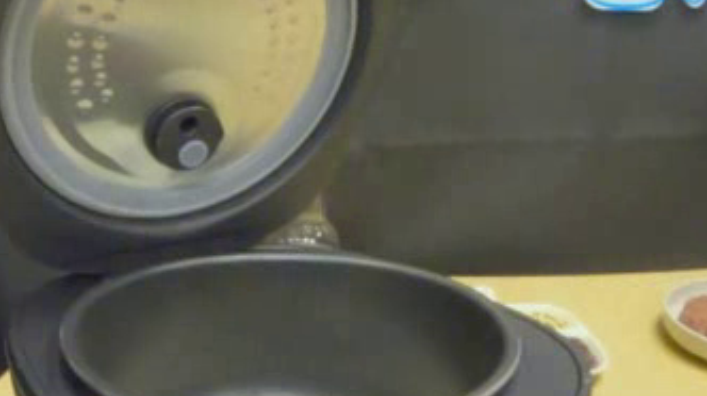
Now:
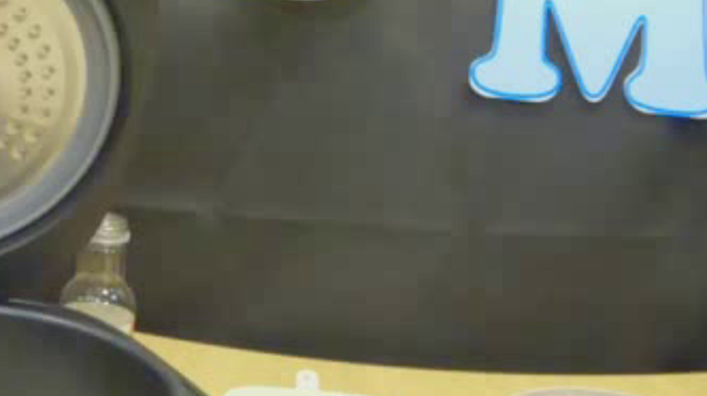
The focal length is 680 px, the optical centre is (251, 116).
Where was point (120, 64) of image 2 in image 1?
[359, 5]
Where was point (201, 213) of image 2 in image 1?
[353, 147]
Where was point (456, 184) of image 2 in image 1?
[587, 97]
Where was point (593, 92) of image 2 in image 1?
out of view
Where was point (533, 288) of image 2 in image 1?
[663, 190]
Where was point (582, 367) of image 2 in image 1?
out of view
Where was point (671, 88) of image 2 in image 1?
out of view
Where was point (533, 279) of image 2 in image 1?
[663, 182]
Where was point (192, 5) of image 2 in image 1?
out of view
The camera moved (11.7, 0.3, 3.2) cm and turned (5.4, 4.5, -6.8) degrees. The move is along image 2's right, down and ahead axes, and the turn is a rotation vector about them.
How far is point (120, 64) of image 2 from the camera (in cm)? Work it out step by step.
In image 1: (359, 5)
Lens distortion: too large to triangulate
Depth by eye ≈ 38.8 cm
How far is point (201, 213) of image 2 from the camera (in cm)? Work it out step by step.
In image 1: (353, 147)
Lens distortion: too large to triangulate
Depth by eye ≈ 80.1 cm
